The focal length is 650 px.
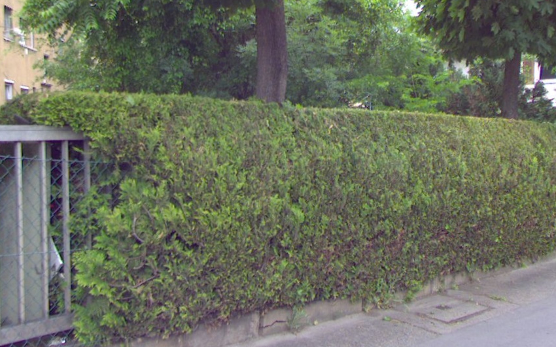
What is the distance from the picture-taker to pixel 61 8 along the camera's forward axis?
11.7 meters

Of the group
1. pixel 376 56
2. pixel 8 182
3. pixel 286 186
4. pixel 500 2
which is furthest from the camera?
pixel 376 56

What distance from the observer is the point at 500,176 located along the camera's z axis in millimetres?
6652

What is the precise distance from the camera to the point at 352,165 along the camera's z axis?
497 cm

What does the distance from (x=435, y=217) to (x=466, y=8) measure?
267cm

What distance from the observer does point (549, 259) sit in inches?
312

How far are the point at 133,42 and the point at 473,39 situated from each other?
23.0 ft

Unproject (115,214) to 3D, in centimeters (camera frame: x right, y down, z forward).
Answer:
(-90, 22, 354)

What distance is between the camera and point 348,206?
16.3 ft

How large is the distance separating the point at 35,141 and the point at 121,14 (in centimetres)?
970

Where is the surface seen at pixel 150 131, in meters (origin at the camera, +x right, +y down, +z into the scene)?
(-0.74, -0.23, 3.70)

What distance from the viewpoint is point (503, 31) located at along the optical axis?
7329mm

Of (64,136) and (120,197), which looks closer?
(64,136)

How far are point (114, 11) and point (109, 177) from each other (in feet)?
27.0

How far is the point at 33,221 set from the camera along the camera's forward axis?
3.56m

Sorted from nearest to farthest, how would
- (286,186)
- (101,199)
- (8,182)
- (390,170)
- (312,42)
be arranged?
(8,182) → (101,199) → (286,186) → (390,170) → (312,42)

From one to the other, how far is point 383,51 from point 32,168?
38.4ft

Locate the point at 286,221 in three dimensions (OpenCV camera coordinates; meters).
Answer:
(0.05, 0.31, 4.46)

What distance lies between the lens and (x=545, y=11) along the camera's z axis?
7.33 m

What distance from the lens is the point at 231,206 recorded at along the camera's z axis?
407 centimetres

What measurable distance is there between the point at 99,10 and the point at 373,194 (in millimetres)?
8226

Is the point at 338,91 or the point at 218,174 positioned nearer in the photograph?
the point at 218,174

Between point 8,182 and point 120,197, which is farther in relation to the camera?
point 120,197
